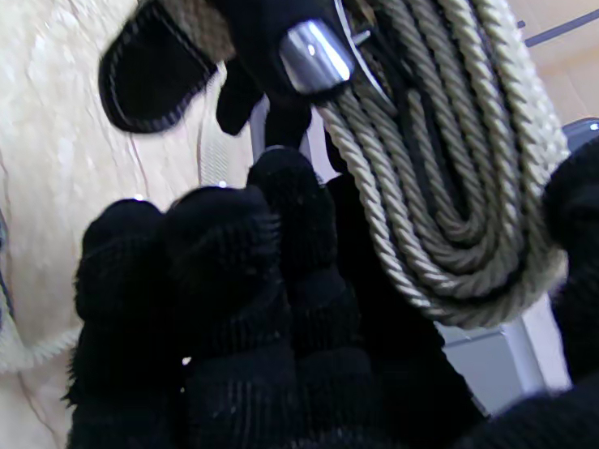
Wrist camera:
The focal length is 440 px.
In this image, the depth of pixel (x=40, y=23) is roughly 319mm.
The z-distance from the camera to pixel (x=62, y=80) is 322mm.
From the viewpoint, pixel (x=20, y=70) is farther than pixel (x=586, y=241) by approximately 220mm.
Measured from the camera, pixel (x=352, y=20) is 117mm away.
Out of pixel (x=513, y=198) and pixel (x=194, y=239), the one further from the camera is pixel (x=513, y=198).
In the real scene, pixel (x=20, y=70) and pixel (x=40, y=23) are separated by 52mm, point to point.
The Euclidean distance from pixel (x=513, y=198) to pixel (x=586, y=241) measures 29mm.
